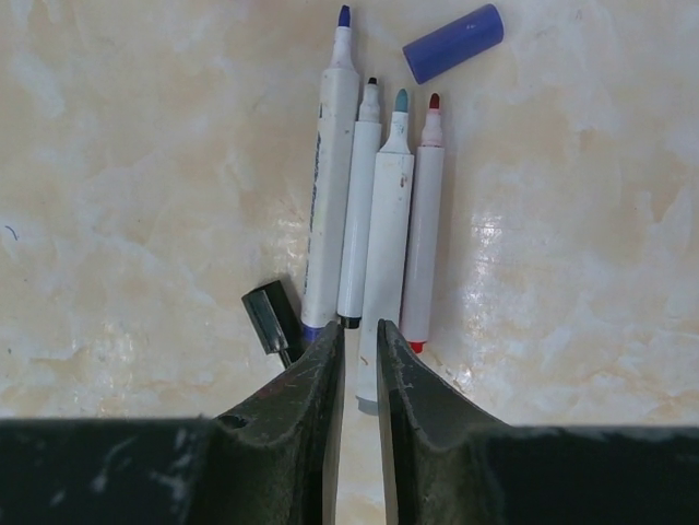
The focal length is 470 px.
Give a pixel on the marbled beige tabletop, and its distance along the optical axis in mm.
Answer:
(622, 273), 159 mm

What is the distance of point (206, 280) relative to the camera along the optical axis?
0.18 meters

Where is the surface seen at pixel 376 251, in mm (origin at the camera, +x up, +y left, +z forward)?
(4, -9, 165)

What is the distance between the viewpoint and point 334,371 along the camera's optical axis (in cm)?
10.6

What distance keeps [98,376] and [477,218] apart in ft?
0.54

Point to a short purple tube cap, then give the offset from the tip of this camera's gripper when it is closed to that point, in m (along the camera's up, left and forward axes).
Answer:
(452, 41), offset (0.091, -0.029, -0.001)

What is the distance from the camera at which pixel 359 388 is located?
0.576 feet

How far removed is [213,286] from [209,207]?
0.03 metres

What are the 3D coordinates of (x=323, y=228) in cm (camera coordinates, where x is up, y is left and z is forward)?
(1.2, 0.9, 16.2)

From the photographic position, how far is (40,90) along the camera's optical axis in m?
0.18

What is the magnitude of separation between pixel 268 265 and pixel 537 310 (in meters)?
0.10

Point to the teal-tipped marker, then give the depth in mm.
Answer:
[386,273], 166 mm

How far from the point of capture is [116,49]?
171mm

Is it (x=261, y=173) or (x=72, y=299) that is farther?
(x=72, y=299)

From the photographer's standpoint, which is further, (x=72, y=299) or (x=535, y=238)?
(x=72, y=299)

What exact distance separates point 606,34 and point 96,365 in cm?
22.4

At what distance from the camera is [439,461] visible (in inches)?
1.66

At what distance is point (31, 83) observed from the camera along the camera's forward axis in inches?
7.00

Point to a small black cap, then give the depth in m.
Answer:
(269,317), 0.170 m

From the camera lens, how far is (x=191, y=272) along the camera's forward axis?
182 mm
